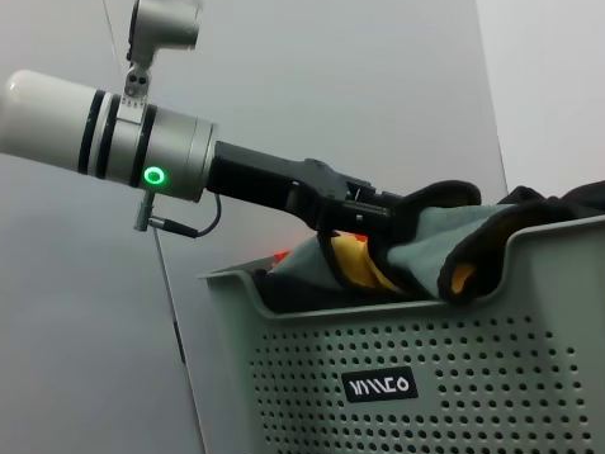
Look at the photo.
Input: From the spot at 335,247, how far is the spot at 19,448? Answer in cm.
Output: Estimated: 35.4 centimetres.
Input: Can the camera see the box right now? Answer yes or no.
Output: yes
Input: What is the direct line distance between the towel at 439,225 and the spot at 93,102? Answer in cm.
Output: The distance is about 23.8 centimetres.
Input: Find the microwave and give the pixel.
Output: This image doesn't seem to have a microwave in it.
